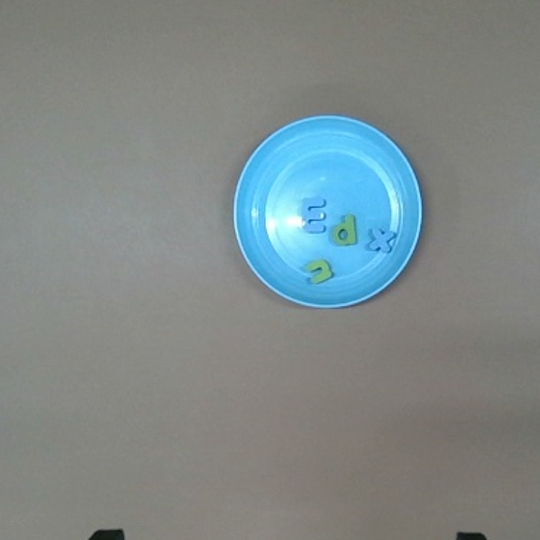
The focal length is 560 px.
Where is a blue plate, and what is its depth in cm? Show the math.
Location: (328, 208)
Edge pixels: (328, 116), (328, 306)
Size in the image = 306 − 116 = 190 px
Real size ≈ 19.9 cm
Depth = focal length × real size ÷ size in the image = 560 × 19.9 ÷ 190 = 58.7 cm
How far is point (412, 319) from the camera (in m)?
0.63
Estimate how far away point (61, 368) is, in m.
0.65
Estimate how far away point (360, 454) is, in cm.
65.4
